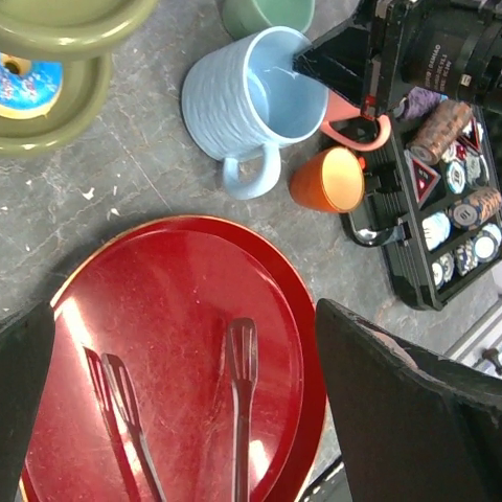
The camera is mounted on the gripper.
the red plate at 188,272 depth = 40cm
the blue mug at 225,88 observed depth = 36cm
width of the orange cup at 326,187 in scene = 7cm
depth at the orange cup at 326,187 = 43cm
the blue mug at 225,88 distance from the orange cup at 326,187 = 14cm
